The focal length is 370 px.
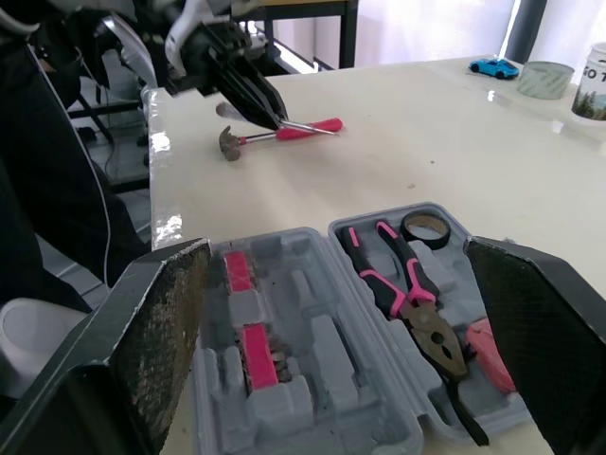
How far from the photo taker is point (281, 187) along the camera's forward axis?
1.383 feet

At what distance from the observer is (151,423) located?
63 mm

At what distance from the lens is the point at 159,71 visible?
1.102ft

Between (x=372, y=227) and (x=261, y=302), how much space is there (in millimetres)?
131

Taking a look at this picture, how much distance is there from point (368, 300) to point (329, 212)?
5.19 inches

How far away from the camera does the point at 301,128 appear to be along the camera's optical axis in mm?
513

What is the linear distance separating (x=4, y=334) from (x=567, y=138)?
0.72 metres

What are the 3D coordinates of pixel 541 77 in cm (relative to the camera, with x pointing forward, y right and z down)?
(61.3, 39.4, -25.4)

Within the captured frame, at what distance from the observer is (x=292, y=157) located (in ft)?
1.55

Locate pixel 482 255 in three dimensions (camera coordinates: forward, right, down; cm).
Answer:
(9.1, 4.4, 0.7)

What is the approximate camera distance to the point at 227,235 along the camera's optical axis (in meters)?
0.36

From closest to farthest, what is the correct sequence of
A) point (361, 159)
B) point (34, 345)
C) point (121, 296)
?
point (121, 296), point (34, 345), point (361, 159)

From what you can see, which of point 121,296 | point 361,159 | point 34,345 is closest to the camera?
point 121,296

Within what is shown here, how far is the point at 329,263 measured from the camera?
30.1 cm

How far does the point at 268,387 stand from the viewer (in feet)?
0.73

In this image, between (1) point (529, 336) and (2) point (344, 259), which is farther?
(2) point (344, 259)

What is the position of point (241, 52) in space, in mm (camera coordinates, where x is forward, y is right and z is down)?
(322, -56, -154)

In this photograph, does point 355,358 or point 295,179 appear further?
point 295,179

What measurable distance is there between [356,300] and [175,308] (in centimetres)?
21.1

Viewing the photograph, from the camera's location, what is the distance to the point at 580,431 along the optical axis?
6.2 centimetres

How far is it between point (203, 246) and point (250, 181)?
343mm

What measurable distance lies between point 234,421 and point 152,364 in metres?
0.18

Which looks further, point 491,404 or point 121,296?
point 491,404
